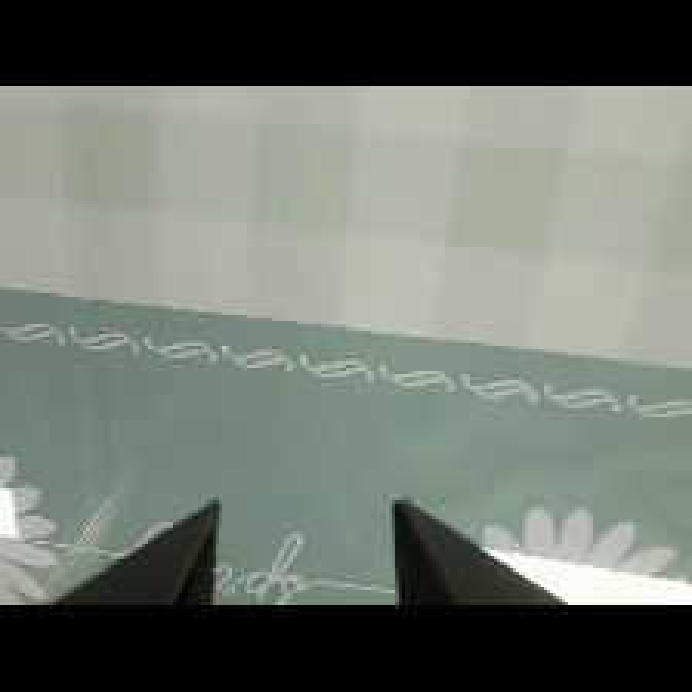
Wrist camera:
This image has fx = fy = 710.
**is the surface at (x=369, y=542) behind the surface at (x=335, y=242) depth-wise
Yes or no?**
Yes

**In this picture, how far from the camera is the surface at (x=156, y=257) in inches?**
12.0 inches

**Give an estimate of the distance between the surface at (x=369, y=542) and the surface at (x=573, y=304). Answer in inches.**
5.8 inches

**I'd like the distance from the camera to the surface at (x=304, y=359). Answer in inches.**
12.5 inches

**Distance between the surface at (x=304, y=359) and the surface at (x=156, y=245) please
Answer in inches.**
3.2 inches

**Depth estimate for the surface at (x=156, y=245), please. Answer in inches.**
11.9 inches

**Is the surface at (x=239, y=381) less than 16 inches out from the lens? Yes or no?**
Yes

